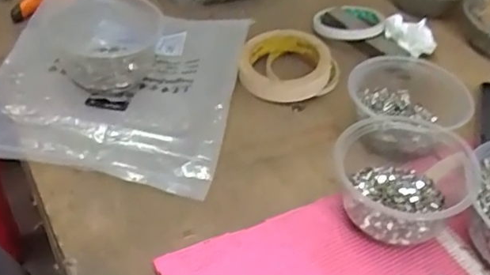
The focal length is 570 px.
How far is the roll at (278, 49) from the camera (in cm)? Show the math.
Edge pixels: (238, 67), (337, 67)
Real size: about 10.8 cm
Apparent size = 337 - 238 = 99 px
Distance from the camera = focal length * real size / apparent size = 570 * 10.8 / 99 = 62.2 cm
